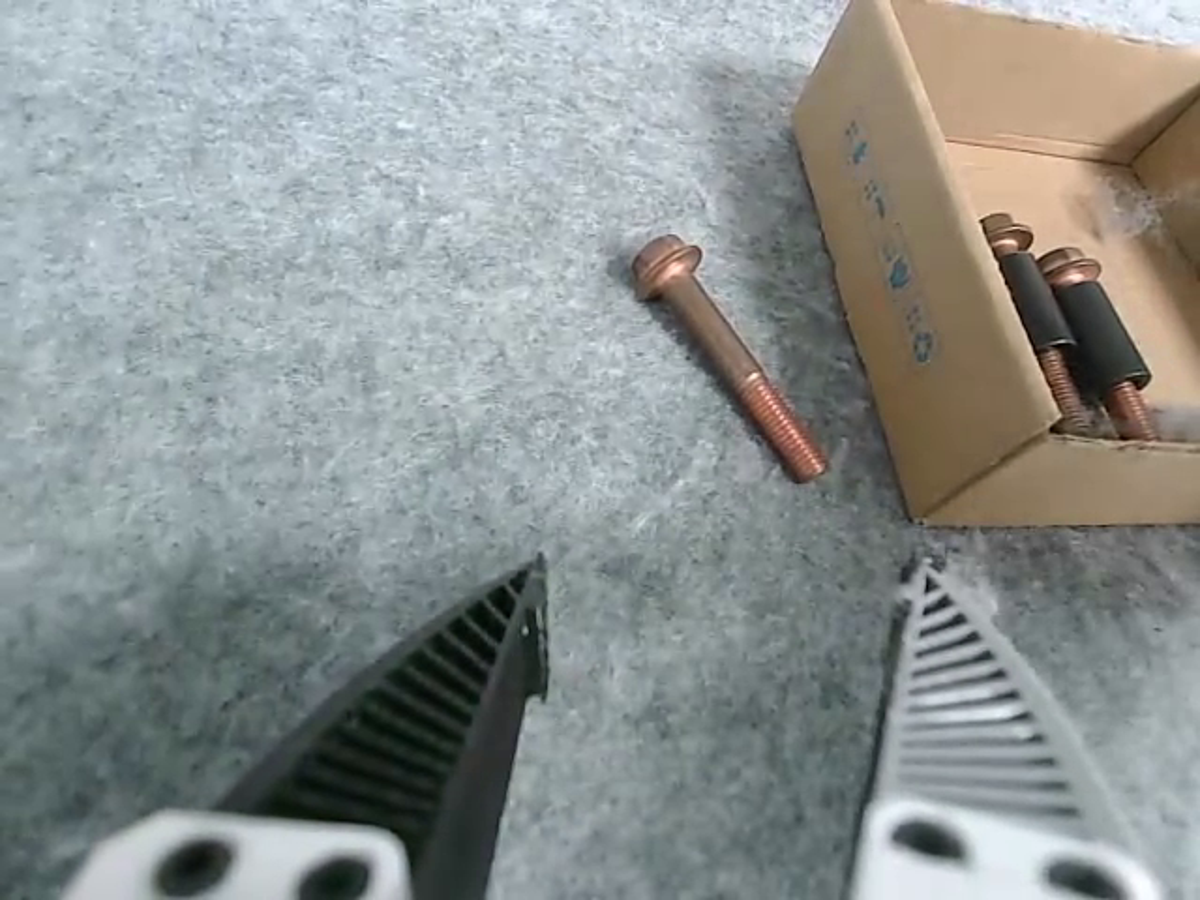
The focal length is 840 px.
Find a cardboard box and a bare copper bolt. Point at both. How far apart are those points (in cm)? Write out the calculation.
Cardboard box: at (899, 282), depth ≈ 23.3 cm
Bare copper bolt: at (728, 357), depth ≈ 22.9 cm
Offset across the image ≈ 5.2 cm
Depth offset = 23.3 − 22.9 = 0.4 cm
Straight-line distance = √(offset across the image² + depth offset²) = √(5.2² + 0.4²) = 5.2 cm
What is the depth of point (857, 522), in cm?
21.9
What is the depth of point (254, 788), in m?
0.083
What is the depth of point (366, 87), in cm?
26.7
